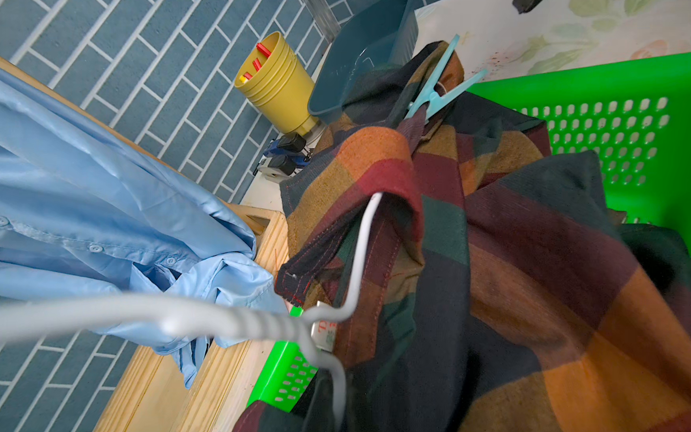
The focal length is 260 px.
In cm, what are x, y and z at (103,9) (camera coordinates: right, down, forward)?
(-39.1, -31.3, 43.7)

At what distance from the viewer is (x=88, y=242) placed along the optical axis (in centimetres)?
32.1

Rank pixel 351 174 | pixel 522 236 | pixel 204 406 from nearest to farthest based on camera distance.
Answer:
pixel 351 174 < pixel 522 236 < pixel 204 406

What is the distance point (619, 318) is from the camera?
10.5 cm

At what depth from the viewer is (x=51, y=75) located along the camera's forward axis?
15.88 inches

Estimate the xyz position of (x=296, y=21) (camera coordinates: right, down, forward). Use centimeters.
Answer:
(-12.7, -46.1, 69.8)

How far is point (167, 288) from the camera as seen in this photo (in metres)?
0.385

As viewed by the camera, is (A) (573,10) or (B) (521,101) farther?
(A) (573,10)

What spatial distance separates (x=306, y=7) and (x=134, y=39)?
0.421m

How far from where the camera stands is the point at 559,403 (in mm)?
104

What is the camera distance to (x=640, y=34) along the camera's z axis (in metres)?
0.289

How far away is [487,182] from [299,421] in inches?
6.50

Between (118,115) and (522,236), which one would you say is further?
(118,115)

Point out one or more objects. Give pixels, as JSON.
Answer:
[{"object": "white wire hanger", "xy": [359, 242]}]

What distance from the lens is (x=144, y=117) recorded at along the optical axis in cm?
49.1

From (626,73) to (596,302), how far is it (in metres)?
0.157

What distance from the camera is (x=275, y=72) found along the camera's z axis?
440 mm

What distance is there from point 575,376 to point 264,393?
0.690 ft
